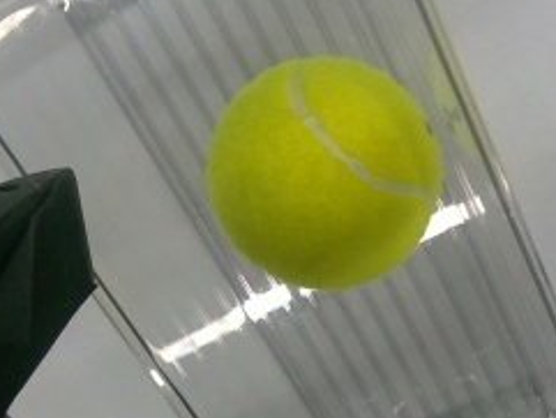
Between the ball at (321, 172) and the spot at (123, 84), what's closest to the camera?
the ball at (321, 172)
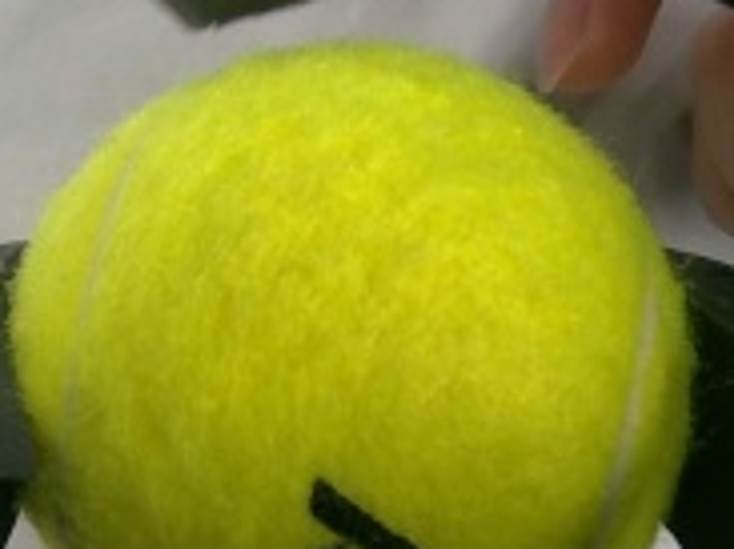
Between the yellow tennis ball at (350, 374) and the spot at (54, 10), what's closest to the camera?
the yellow tennis ball at (350, 374)
